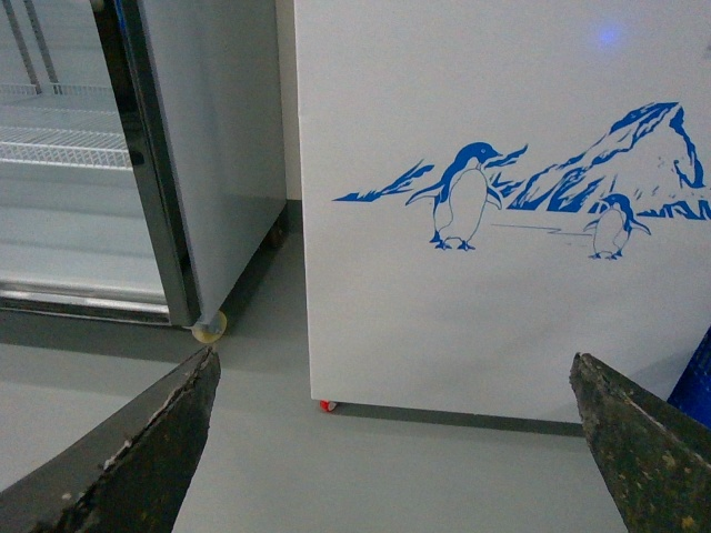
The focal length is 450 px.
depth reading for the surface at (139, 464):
0.070 m
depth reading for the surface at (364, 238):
0.526 m
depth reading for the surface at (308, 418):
0.739 m
